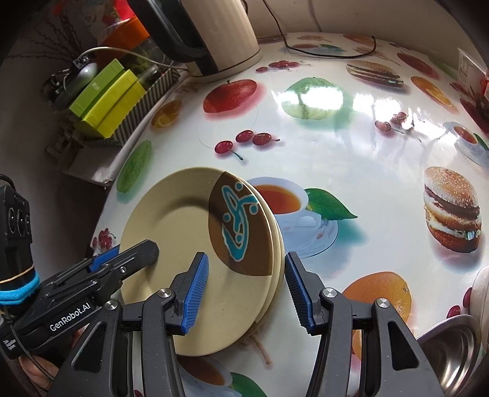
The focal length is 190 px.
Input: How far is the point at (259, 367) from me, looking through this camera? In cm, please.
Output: Approx. 9.8 centimetres.
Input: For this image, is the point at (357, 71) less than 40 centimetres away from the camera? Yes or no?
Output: Yes.
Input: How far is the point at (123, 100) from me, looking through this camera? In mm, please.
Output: Approx. 301 millimetres.
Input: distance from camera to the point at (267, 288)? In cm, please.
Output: Approx. 9.0 centimetres.
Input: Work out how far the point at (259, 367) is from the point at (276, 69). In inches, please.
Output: Approx. 14.0 inches.
